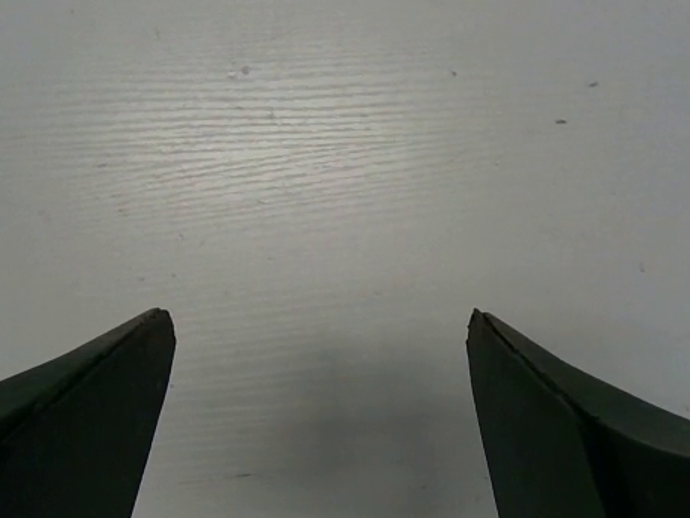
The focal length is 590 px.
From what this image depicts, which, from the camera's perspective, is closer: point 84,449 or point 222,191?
point 84,449

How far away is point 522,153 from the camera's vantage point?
25.8 cm

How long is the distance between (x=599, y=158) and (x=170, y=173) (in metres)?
0.189

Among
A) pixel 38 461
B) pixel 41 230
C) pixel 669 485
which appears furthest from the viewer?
pixel 41 230

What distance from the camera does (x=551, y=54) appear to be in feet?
0.846

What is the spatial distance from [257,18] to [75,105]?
88 mm

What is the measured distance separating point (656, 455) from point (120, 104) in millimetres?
249

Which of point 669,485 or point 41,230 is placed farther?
point 41,230

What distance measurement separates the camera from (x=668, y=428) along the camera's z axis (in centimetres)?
7.8

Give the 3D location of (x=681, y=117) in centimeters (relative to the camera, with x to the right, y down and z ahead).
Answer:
(15.0, -6.3, 25.9)

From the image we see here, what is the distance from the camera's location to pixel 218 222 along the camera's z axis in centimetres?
25.7

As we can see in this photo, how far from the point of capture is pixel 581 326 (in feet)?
0.852

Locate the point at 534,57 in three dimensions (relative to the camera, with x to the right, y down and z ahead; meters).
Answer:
(0.083, -0.088, 0.258)

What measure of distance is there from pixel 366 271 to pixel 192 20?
0.436 feet

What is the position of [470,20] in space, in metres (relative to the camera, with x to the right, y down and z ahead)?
(0.055, -0.105, 0.257)

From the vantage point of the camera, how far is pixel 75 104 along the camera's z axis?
25.5 cm

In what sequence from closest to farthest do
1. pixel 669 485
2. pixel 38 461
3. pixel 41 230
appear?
pixel 669 485 < pixel 38 461 < pixel 41 230

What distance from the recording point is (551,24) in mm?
258

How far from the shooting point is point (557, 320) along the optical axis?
0.852 ft

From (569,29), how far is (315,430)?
0.209 metres

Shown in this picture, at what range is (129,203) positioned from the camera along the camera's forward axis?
0.256 meters

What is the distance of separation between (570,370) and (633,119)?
0.195 m
